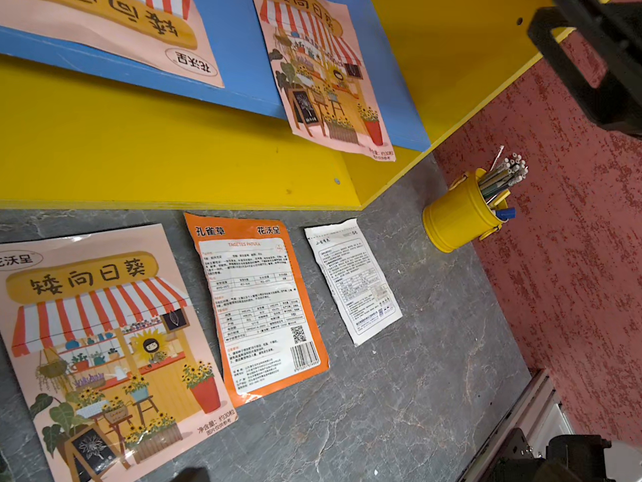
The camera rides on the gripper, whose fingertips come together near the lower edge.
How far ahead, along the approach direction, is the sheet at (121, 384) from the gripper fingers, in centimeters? 12.9 cm.
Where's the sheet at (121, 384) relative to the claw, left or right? Left.
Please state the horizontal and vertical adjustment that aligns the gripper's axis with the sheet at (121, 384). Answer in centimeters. 18.1 cm to the left and 8.1 cm down.
